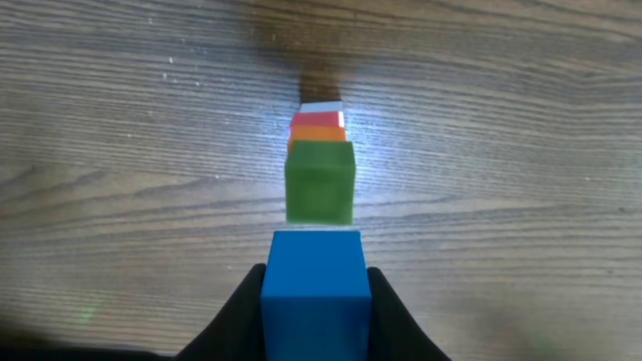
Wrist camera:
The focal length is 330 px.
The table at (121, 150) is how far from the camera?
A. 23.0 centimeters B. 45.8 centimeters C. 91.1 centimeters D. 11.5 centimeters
A
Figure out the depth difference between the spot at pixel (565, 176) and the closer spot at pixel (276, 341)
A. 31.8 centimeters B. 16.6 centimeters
B
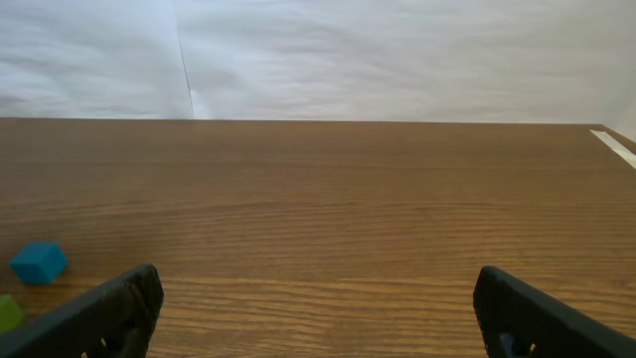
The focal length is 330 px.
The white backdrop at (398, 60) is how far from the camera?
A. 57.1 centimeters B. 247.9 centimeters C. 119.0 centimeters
A
